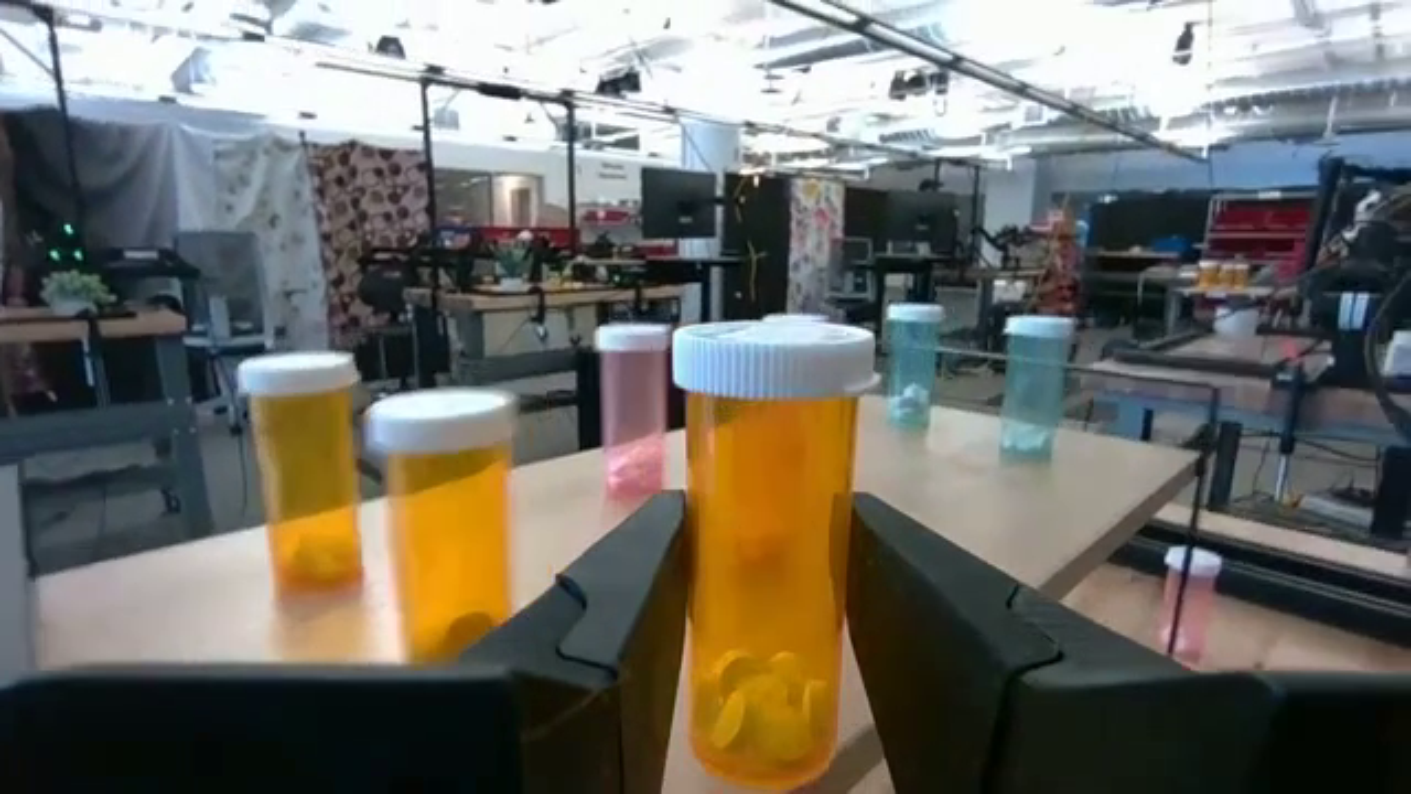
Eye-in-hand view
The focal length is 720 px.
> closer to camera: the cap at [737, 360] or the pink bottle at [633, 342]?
The cap
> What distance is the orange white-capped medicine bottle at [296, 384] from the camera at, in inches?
7.0 in
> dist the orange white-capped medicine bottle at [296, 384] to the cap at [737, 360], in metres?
0.140 m
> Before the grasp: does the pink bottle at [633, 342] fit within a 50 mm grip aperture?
Yes
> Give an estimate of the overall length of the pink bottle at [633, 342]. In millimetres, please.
62 mm
